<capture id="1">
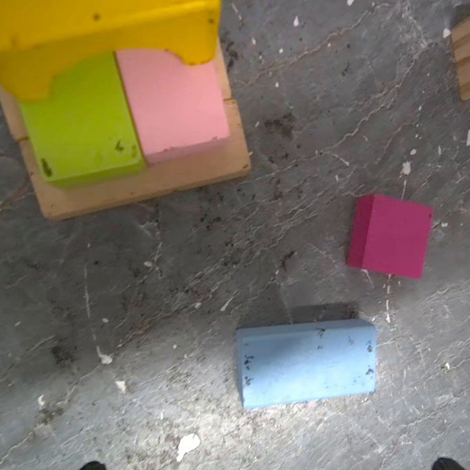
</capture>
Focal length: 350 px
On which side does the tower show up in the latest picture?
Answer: left
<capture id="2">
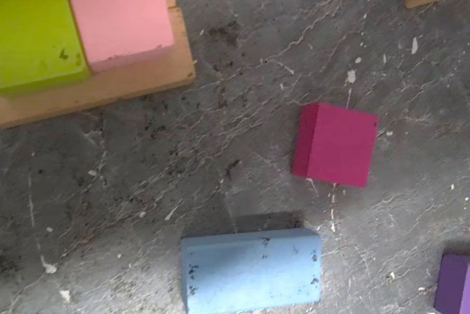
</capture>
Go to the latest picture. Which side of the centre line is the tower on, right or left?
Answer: left
